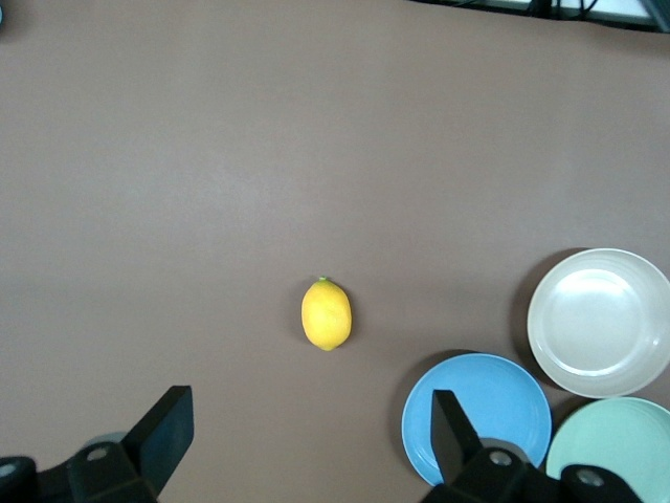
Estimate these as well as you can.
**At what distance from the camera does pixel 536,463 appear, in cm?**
53.7 cm

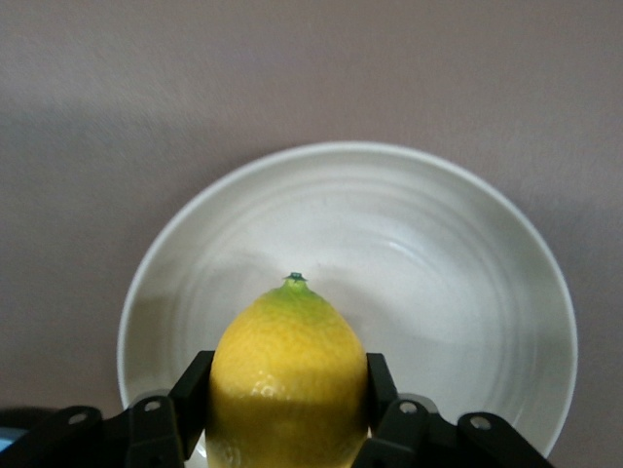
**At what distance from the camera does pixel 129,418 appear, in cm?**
10.7 cm

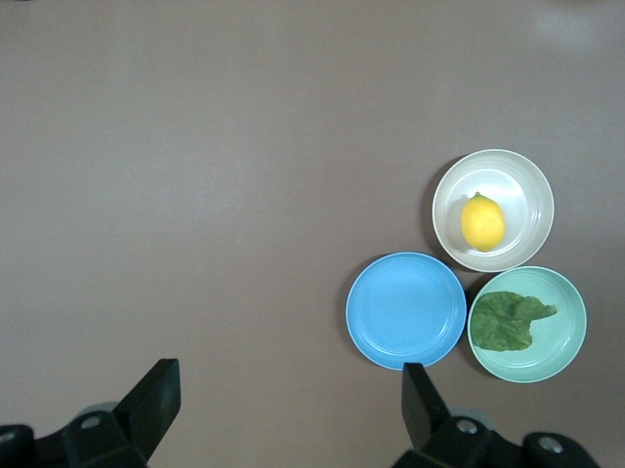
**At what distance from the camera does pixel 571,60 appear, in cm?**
61.0 cm

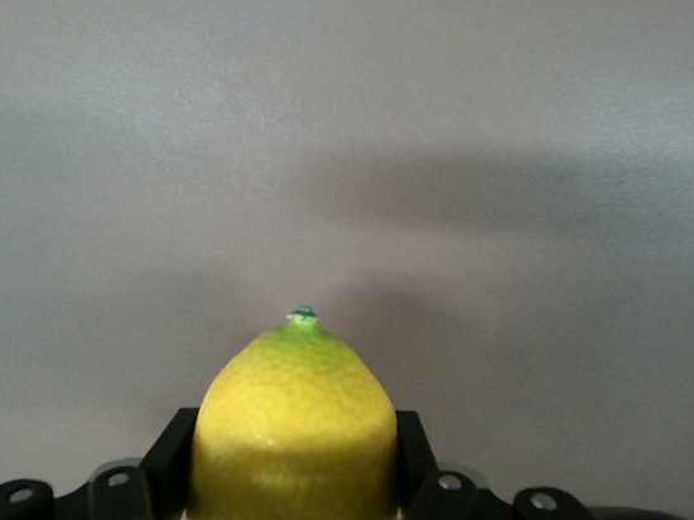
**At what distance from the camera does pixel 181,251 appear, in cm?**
21.9 cm

